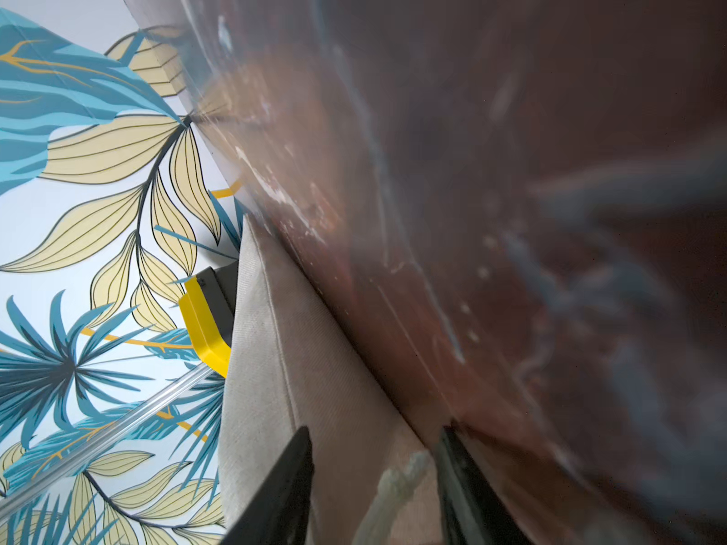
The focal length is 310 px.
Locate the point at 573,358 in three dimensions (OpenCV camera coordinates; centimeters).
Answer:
(2.2, 0.8, 3.2)

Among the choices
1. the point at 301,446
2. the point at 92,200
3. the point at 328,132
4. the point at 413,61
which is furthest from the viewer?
the point at 92,200

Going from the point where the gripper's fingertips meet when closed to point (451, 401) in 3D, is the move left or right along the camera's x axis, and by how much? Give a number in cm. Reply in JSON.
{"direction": "right", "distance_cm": 1.9}

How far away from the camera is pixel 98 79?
1.229 ft

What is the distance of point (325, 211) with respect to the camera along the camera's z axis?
0.277ft

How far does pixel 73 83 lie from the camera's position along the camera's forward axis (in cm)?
36.5

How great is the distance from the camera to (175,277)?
2.183ft

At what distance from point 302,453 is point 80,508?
1169 millimetres

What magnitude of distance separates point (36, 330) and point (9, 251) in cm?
18.2

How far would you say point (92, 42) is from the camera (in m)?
0.349

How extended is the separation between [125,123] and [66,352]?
484 mm

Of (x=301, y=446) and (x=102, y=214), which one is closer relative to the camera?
(x=301, y=446)

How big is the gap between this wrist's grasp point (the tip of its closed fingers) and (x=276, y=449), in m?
0.056

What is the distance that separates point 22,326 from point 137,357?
0.836 ft

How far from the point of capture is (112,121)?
1.351 ft

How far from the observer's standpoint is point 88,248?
0.513 meters

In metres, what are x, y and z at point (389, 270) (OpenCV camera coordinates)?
(0.006, -0.001, 0.066)

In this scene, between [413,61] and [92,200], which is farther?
[92,200]

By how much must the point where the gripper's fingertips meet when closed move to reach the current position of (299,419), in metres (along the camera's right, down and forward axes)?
(-0.031, 0.009, 0.037)

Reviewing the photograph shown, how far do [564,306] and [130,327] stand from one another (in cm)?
85.5

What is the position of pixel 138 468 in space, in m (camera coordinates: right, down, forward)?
(-0.619, 0.502, 0.870)

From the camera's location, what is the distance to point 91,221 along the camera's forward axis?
48.6cm

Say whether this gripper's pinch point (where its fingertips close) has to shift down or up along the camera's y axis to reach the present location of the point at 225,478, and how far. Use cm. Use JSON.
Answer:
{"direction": "down", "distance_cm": 3.8}

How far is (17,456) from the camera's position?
0.759 metres

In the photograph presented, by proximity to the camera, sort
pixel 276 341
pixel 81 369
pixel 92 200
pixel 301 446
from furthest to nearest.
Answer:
pixel 81 369, pixel 92 200, pixel 276 341, pixel 301 446

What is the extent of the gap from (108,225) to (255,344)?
1.638 feet

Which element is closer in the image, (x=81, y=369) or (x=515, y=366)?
(x=515, y=366)
